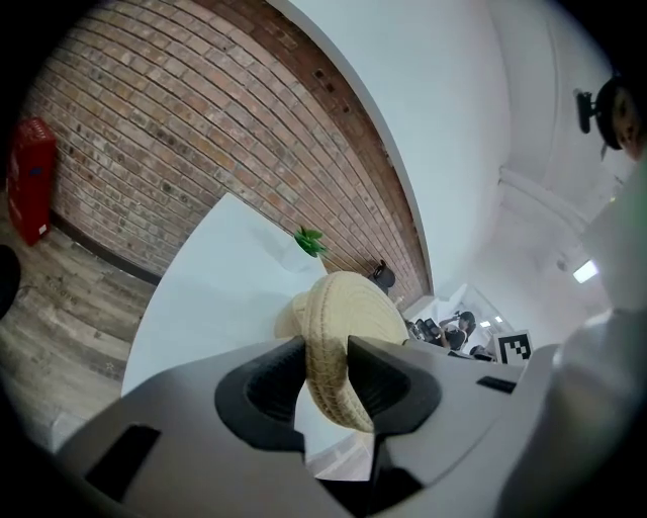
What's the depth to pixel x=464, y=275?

241.0 centimeters

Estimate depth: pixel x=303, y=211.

78.2 centimeters

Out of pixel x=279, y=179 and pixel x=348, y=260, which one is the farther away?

pixel x=348, y=260

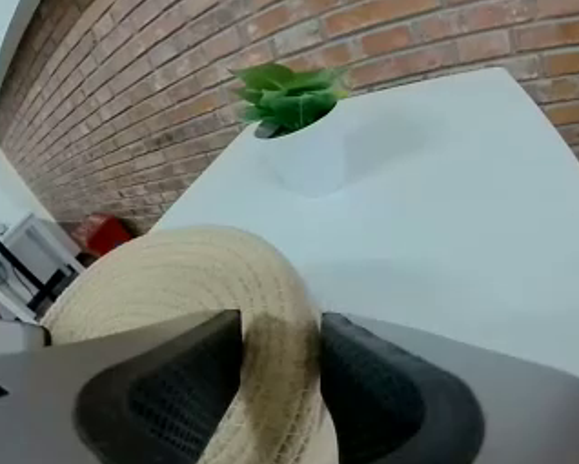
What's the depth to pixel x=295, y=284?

11.7 centimeters

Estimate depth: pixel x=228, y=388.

10.1 centimeters

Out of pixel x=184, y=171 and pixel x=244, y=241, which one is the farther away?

pixel x=184, y=171

